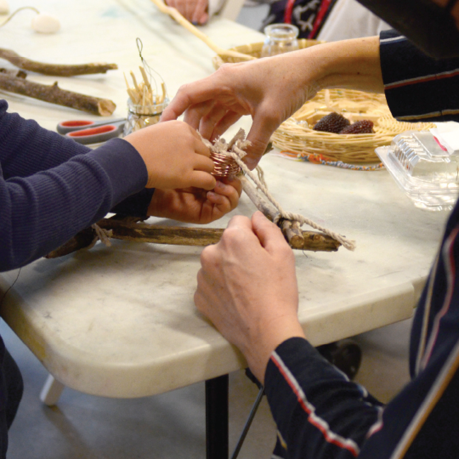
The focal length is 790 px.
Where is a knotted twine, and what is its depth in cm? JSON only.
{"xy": [263, 187], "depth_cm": 81.0}
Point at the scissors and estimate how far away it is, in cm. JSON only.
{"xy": [91, 130], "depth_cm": 102.3}
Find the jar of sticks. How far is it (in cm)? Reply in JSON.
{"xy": [144, 103], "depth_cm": 101.1}
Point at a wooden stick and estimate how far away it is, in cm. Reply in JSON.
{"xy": [174, 236], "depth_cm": 78.3}
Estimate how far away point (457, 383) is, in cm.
55.4
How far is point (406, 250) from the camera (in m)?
0.798
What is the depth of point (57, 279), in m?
0.750
